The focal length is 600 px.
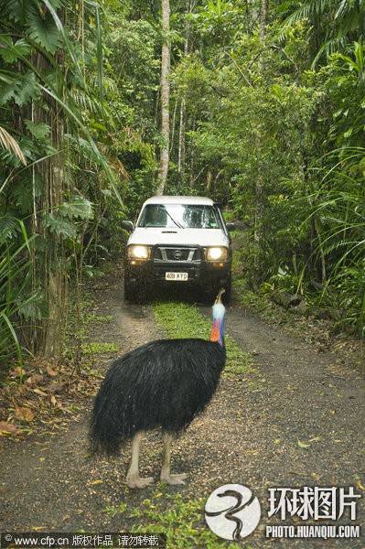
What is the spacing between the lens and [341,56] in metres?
7.63

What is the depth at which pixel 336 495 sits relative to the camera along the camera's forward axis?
3.14m

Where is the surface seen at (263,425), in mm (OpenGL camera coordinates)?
(579, -1083, -4301)

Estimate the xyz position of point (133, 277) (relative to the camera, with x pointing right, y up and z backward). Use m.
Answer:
(-0.75, -0.05, -9.02)

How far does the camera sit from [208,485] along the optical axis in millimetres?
3320

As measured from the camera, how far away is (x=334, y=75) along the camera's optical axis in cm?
858

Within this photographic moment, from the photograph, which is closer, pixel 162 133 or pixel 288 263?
pixel 288 263

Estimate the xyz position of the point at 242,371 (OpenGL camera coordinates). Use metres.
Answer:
(0.58, -0.93, -5.75)

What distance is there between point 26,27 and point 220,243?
5068 millimetres

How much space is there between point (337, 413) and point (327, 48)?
689cm

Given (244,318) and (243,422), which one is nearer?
(243,422)

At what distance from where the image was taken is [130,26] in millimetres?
14859

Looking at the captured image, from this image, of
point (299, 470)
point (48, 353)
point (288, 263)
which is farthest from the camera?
point (288, 263)

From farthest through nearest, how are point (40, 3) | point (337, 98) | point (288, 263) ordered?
point (288, 263)
point (337, 98)
point (40, 3)

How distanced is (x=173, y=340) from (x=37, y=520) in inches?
46.4

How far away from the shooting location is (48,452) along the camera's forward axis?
377 cm

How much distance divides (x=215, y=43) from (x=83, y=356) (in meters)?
10.7

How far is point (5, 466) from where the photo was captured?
3.54m

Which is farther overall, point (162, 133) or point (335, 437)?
point (162, 133)

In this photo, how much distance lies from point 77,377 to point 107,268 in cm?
813

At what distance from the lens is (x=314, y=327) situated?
25.1ft

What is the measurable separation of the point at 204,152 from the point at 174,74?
6561 millimetres

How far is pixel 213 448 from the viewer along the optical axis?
12.6ft
